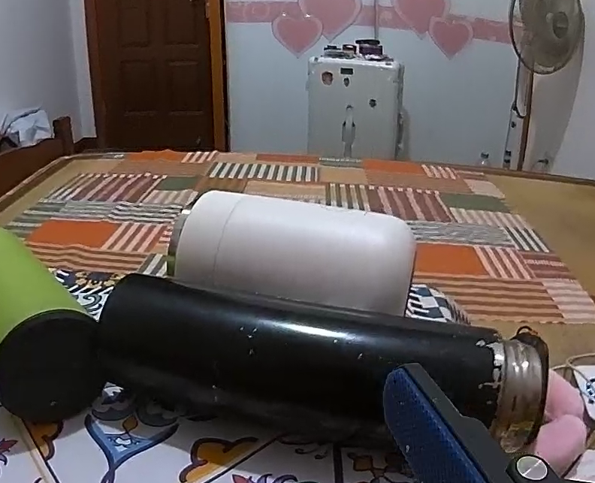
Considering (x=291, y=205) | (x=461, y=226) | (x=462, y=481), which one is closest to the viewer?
(x=462, y=481)

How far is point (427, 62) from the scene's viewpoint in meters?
1.99

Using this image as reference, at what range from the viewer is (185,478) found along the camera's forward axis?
0.18 metres

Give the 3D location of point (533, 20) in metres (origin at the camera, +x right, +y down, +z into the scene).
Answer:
(0.913, -0.775, 1.406)

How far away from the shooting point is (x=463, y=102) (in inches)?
81.08

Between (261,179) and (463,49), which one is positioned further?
(463,49)

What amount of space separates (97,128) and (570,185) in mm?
2647

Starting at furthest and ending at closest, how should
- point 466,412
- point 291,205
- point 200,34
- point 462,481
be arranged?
1. point 200,34
2. point 291,205
3. point 466,412
4. point 462,481

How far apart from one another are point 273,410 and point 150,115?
2780 mm

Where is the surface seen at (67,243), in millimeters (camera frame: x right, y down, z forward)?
(-427, 3, 793)

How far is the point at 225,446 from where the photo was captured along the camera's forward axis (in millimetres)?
206

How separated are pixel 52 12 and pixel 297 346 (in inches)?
108.77

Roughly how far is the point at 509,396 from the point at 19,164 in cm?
124.3

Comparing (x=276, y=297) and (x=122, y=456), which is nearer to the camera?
(x=122, y=456)

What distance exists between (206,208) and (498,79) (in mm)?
2159

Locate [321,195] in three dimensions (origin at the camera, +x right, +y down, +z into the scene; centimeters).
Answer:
(5.7, -10.4, 106.6)

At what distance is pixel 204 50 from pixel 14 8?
3.649ft

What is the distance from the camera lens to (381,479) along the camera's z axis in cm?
19.2

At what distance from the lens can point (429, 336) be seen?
0.19 m

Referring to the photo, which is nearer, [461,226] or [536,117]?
[461,226]

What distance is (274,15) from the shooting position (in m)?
1.94

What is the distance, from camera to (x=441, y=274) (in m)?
0.76

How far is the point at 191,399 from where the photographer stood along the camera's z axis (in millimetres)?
203
